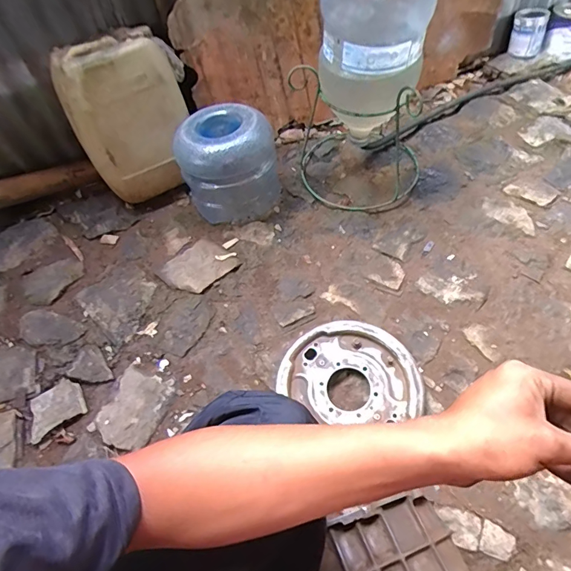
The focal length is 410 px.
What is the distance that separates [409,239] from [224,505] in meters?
0.915

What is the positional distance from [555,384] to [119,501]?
1.096 ft

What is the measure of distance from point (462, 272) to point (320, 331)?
0.402 metres

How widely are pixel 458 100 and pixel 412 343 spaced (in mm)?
942

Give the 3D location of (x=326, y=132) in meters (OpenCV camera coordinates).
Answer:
(0.139, -0.523, 1.411)

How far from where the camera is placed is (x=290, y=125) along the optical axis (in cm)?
139.8

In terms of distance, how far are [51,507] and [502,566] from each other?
0.739 m

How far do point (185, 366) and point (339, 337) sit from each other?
1.162ft

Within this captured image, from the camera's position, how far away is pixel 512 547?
0.715m

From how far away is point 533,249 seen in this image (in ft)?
3.430

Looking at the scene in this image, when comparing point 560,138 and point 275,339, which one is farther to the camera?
point 560,138

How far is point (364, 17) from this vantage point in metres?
0.970

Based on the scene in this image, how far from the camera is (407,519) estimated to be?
0.623 m

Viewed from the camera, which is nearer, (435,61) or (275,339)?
(275,339)

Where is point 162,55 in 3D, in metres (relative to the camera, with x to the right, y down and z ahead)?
(-0.301, -0.563, 1.012)

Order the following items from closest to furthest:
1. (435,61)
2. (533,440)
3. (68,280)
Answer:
(533,440), (68,280), (435,61)

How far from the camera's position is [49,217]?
1135 mm

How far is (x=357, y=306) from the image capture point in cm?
100.2

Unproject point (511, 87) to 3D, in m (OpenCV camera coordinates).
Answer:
(0.778, -0.682, 1.424)

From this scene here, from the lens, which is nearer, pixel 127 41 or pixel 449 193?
pixel 127 41

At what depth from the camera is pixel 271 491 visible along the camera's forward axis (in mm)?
312

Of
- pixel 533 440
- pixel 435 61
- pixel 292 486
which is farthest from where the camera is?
pixel 435 61

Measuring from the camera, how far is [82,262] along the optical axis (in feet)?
3.504
